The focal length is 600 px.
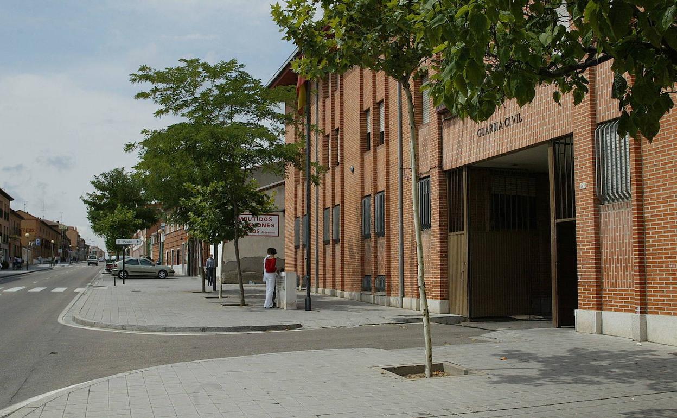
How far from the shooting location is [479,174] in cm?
1620

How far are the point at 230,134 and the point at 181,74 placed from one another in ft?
10.5

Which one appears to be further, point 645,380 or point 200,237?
point 200,237

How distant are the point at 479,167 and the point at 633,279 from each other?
20.1 feet

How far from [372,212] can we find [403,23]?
13081 mm

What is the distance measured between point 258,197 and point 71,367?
42.8 feet

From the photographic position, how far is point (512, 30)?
16.7 ft

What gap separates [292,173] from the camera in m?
31.6

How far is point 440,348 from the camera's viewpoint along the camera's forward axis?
1017 cm

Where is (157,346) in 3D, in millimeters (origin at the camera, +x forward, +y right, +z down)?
(11031, -3299, 2507)

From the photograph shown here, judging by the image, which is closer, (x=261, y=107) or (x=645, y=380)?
(x=645, y=380)

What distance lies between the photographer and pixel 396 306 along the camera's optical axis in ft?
62.6

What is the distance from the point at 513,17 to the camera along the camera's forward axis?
4.23m

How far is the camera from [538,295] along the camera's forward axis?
16.5m

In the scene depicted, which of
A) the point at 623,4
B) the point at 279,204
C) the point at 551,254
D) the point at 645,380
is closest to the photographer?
the point at 623,4

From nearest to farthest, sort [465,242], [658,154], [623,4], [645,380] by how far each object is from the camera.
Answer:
[623,4] → [645,380] → [658,154] → [465,242]

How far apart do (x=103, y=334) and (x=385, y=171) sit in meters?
10.5

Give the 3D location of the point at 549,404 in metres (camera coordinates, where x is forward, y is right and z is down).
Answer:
(6.06, 2.12, 1.96)

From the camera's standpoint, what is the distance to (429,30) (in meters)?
4.34

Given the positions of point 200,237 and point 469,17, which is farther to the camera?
point 200,237

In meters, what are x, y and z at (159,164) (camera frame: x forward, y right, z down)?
(23.31, -6.91, -1.70)

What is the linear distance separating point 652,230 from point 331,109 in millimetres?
17345

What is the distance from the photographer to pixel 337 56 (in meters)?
9.20
